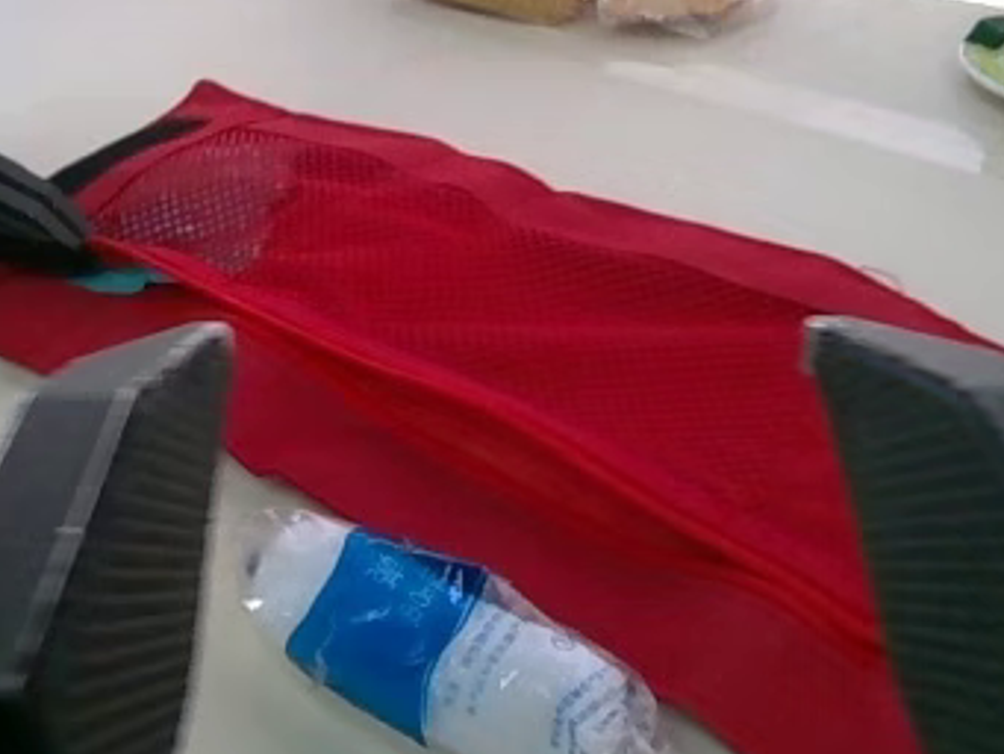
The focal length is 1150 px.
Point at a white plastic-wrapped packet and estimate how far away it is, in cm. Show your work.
Position in the image: (422, 637)
Edges: (416, 741), (500, 582)
Size in pixels = √((500 - 416)² + (741 - 582)²) = 180 px
Physical size ≈ 3.7 cm
Depth = focal length × physical size / size in pixels = 1150 × 3.7 / 180 = 23.6 cm
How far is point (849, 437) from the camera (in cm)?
9.7
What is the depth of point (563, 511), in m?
0.30
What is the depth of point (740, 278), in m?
0.38
